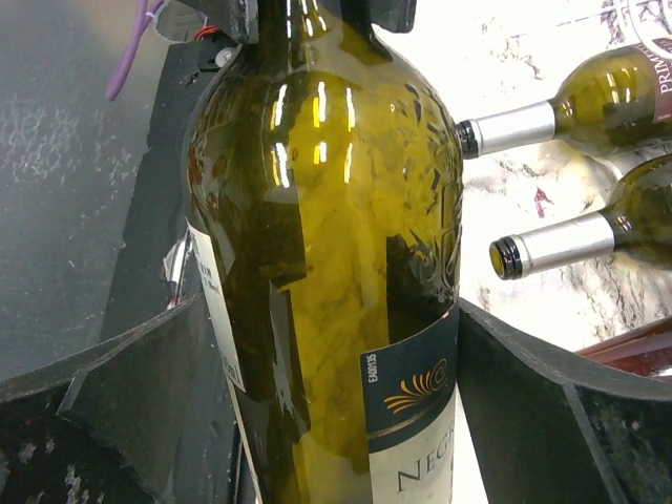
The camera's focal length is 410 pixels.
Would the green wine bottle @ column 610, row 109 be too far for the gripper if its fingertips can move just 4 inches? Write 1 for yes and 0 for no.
1
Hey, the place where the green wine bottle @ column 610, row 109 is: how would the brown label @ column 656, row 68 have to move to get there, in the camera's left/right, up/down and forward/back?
Left 0.9 inches, down 0.9 inches and forward 0.4 inches
